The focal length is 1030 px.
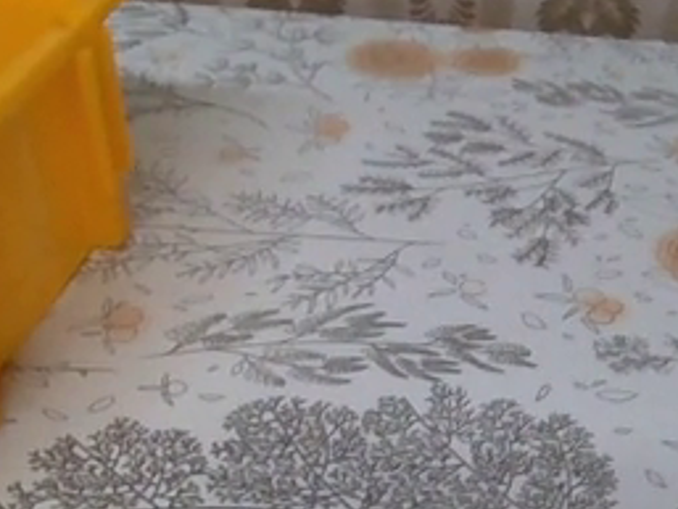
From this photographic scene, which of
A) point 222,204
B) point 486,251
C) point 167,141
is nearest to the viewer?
point 486,251

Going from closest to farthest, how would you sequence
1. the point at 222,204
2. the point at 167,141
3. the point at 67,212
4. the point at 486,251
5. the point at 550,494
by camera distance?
the point at 550,494 → the point at 67,212 → the point at 486,251 → the point at 222,204 → the point at 167,141

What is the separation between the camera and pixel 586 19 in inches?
19.52

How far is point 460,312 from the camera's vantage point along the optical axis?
12.51 inches

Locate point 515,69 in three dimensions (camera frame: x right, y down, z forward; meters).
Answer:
(0.078, -0.080, 0.453)

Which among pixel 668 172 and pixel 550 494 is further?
pixel 668 172

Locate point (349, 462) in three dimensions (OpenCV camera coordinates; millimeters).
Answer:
(3, 55, 268)

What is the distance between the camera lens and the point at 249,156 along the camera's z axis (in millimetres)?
395

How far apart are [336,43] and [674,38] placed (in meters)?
0.164

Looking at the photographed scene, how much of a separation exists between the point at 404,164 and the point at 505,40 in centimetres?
11.9

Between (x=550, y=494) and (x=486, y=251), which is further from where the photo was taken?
(x=486, y=251)

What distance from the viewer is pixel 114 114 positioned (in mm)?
321

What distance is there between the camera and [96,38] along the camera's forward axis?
307 mm

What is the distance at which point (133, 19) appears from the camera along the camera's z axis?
49.4 centimetres

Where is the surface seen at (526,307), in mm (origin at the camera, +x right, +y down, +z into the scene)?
(59, 17, 320)

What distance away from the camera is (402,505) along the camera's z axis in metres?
0.255

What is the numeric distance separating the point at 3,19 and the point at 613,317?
207 mm

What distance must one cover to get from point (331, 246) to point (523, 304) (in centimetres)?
6.8

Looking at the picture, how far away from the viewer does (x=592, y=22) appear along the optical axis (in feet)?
1.628

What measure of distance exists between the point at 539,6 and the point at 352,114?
0.438 ft

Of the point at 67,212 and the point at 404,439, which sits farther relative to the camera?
the point at 67,212

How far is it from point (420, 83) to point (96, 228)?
0.164m

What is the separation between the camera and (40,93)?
0.934 ft
